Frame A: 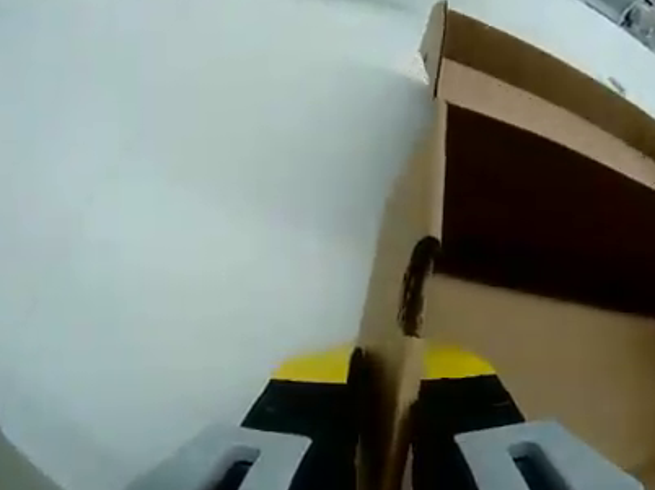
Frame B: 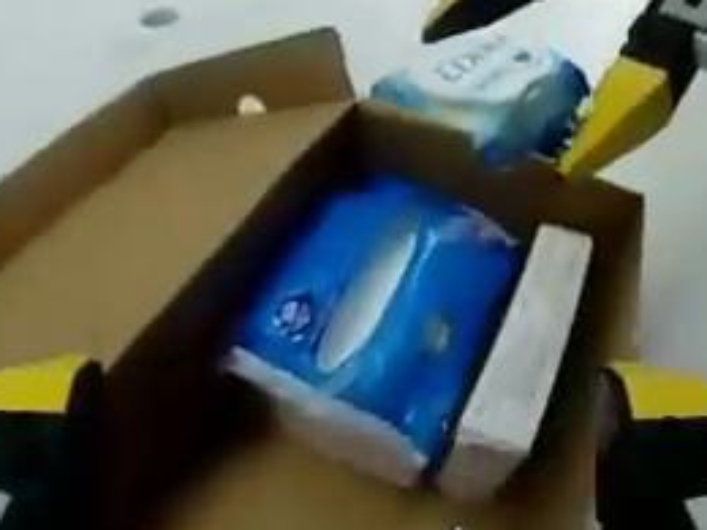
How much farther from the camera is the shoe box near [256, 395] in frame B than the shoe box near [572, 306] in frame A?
2.6 inches

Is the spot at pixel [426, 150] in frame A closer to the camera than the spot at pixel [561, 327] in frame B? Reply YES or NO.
YES

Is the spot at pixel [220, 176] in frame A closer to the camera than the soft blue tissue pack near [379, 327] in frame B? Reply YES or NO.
YES

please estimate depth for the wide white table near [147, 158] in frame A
7.7 inches

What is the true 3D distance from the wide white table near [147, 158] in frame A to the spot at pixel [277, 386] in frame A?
6.8 inches

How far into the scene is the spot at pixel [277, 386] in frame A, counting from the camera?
3.5 inches

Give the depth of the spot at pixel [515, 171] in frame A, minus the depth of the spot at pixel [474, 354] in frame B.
-4.5 inches

